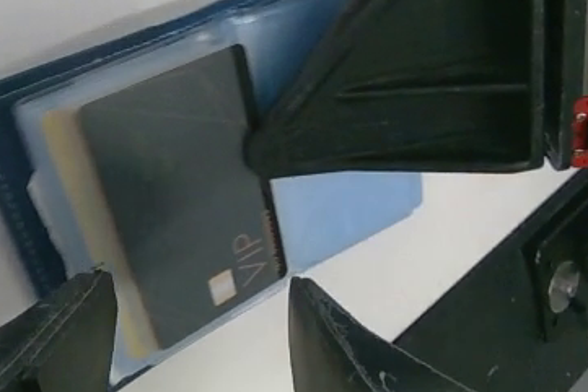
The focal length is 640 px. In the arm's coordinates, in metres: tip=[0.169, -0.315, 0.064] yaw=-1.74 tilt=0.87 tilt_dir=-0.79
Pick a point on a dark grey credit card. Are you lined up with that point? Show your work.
Dark grey credit card: at (191, 212)
Where the gripper would land if lowered vertically: (116, 241)
Gap right in the image ≈ 0.024 m
Gap up in the image ≈ 0.006 m
Image right, in the arm's axes = (cos(yaw), sin(yaw)) = (cos(-1.74), sin(-1.74)) = (-0.168, -0.986)
Image up, in the arm's axes = (-sin(yaw), cos(yaw)) = (0.986, -0.168)
Move = gap right · image right + gap up · image up = 0.024 · (-0.168, -0.986) + 0.006 · (0.986, -0.168) = (0.002, -0.025) m
Goal = tip + move = (0.169, -0.315) + (0.002, -0.025) = (0.171, -0.340) m
Distance to move = √(0.002² + (-0.025)²) = 0.025 m
Lined up (within 0.02 m)? 0.025 ≥ 0.02, so no
